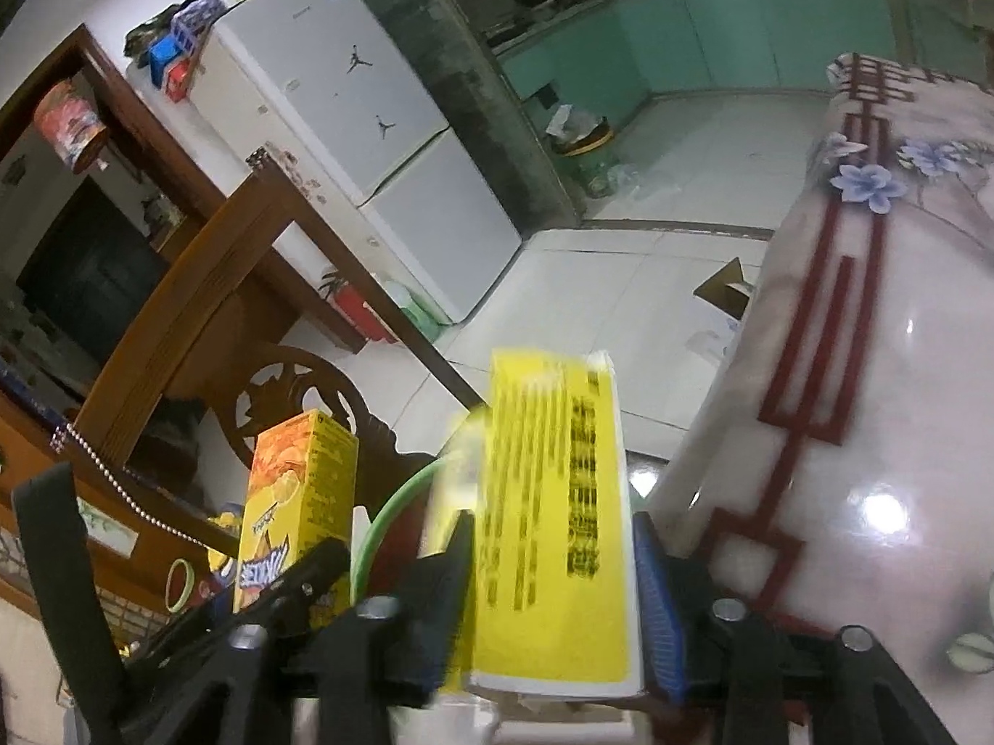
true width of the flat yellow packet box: 3.9 cm
